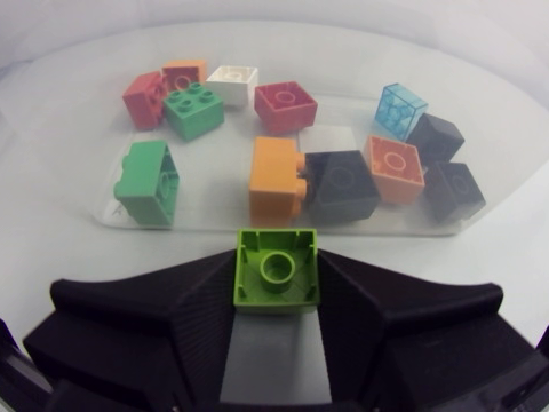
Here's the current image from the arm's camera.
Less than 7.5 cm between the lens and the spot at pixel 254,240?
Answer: no
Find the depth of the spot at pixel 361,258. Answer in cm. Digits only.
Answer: 12.4
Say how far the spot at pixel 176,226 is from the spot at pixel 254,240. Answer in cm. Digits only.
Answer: 4.8
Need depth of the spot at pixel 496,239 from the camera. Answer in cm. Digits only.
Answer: 13.1
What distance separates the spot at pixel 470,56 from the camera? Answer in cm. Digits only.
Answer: 36.3
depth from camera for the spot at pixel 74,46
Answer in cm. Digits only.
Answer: 32.9
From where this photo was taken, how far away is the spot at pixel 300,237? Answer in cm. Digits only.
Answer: 10.5
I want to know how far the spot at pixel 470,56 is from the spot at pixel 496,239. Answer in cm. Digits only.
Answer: 48.6
